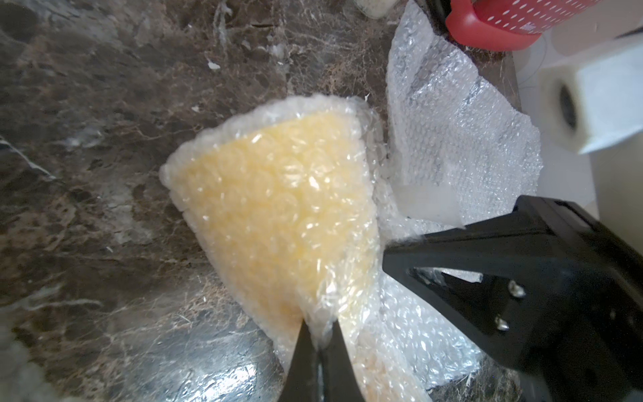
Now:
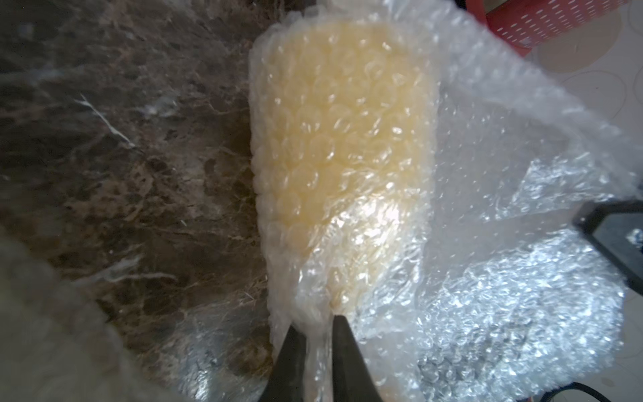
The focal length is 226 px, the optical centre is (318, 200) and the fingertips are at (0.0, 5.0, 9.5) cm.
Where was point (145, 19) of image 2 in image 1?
[67, 55]
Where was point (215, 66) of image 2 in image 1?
[145, 92]
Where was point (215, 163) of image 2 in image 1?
[145, 188]
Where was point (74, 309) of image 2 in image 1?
out of view
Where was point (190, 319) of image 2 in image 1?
[117, 343]
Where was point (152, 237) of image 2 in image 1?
[75, 265]
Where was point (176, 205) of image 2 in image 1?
[102, 232]
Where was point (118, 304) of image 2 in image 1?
[38, 331]
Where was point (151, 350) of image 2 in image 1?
[74, 375]
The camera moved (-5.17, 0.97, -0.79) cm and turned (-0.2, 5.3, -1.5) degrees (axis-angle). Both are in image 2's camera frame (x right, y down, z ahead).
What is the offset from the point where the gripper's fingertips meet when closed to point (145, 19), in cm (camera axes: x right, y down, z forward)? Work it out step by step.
Same point in image 1: (67, 55)
Lens distortion: small
With the camera's turn undone = (67, 55) rotated by (0.2, -5.3, 1.5) degrees = (19, 29)
Shift in x = 19 − 145 = -126 px
Pixels from centre = 19 − 318 = -299 px
Depth = (focal length × move right − pixels from centre × move ahead) / shift = (226 × (-5.17) − (-299) × (-0.79)) / (-126) = (-1168.42 − 236.21) / (-126) = -1404.63 / (-126) = 11.1 cm
Right of the camera ≈ -8.5 cm
Down from the camera ≈ -8.3 cm
From the fingertips = (right, down, depth) − fingertips = (-8.5, -8.3, 11.1) − (0.0, 5.0, 9.5) = (-8.5, -13.3, 1.6) cm
Would closing now pinch that exact spot? no
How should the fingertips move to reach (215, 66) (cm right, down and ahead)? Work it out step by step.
Same point in image 1: (145, 92)
Lens distortion: small
With the camera's turn undone = (145, 92) rotated by (0.2, -5.3, 1.5) degrees = (112, 77)
Shift in x = 112 − 215 = -103 px
Pixels from centre = 112 − 318 = -206 px
Depth = (focal length × move right − pixels from centre × move ahead) / shift = (226 × (-5.17) − (-206) × (-0.79)) / (-103) = (-1168.42 − 162.74) / (-103) = -1331.16 / (-103) = 12.9 cm
Right of the camera ≈ -5.9 cm
Down from the camera ≈ -7.2 cm
From the fingertips = (right, down, depth) − fingertips = (-5.9, -7.2, 12.9) − (0.0, 5.0, 9.5) = (-5.9, -12.2, 3.4) cm
Would closing now pinch that exact spot? no
